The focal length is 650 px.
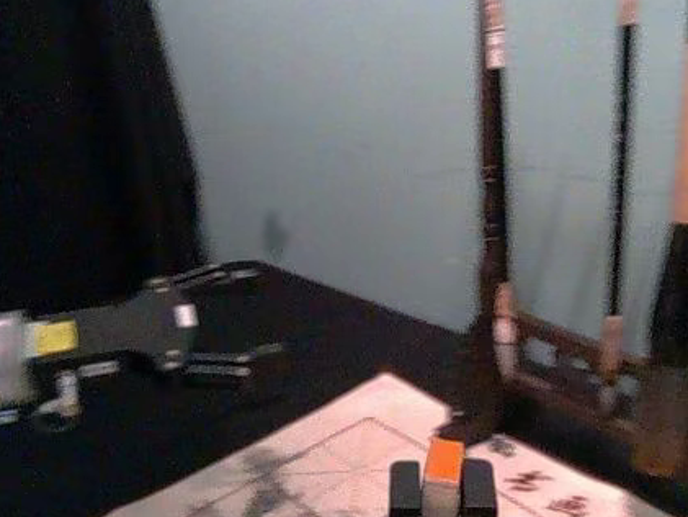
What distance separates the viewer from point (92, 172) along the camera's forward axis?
97.8cm

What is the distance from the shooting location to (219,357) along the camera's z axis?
408mm

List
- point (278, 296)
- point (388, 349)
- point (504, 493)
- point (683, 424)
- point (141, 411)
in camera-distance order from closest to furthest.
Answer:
point (683, 424) < point (504, 493) < point (141, 411) < point (388, 349) < point (278, 296)

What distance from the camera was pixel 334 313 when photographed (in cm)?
74.5

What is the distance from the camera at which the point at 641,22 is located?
1.417 feet

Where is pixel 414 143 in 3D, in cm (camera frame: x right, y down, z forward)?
(7.1, -11.6, 64.5)

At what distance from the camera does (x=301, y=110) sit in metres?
0.775

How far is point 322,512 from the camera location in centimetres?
42.9

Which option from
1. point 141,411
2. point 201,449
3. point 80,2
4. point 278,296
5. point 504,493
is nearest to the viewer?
point 504,493

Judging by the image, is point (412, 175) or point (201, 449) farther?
point (412, 175)

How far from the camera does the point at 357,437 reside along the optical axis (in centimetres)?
50.5

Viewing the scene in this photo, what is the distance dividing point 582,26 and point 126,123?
0.687 m

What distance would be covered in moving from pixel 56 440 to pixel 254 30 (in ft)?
1.696

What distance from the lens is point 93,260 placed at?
1002 millimetres

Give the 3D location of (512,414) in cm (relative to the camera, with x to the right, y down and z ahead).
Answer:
(13.3, 12.3, 49.5)

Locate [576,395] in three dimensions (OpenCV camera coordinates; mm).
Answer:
(151, 89, 405)

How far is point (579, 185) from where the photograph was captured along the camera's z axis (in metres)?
0.504

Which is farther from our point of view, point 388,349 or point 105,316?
point 388,349

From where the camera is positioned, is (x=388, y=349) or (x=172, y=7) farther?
(x=172, y=7)

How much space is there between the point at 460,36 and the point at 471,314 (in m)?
0.265

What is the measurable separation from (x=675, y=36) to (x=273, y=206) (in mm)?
567

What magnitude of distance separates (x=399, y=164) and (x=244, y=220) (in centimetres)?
34.9

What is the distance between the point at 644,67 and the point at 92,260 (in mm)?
824
